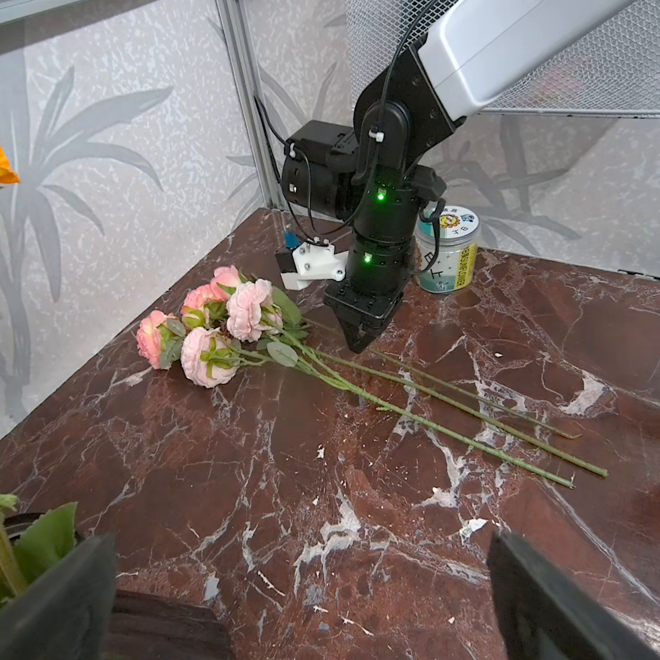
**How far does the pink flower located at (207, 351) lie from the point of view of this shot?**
48.8cm.

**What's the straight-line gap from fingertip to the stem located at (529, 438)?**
37.6cm.

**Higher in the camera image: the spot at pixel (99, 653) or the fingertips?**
The fingertips.

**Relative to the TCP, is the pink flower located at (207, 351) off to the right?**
No.

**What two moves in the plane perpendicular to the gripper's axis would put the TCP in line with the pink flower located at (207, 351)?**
12.0cm to the left, 14.6cm down.

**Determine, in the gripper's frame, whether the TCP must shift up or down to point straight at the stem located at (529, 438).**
Down.

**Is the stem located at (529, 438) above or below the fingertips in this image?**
Above.

